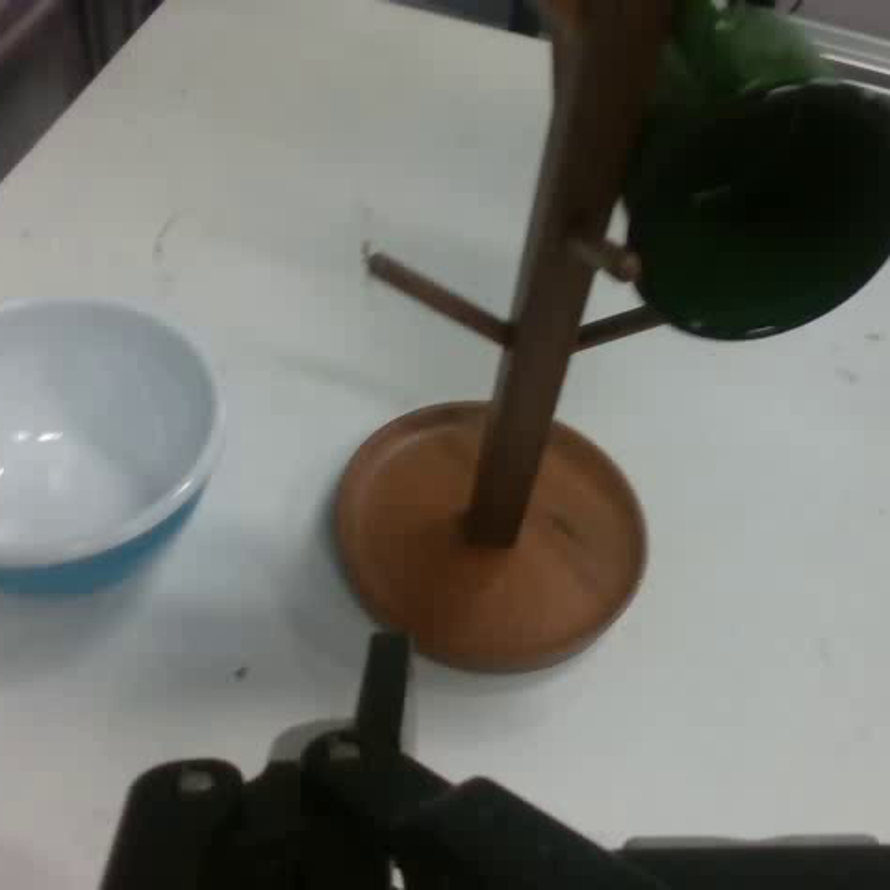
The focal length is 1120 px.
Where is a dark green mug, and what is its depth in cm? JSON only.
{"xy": [772, 177], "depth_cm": 38.2}
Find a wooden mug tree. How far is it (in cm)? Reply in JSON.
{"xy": [492, 536], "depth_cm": 51.6}
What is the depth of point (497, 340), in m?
0.424
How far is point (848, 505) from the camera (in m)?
0.580
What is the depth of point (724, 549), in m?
0.552
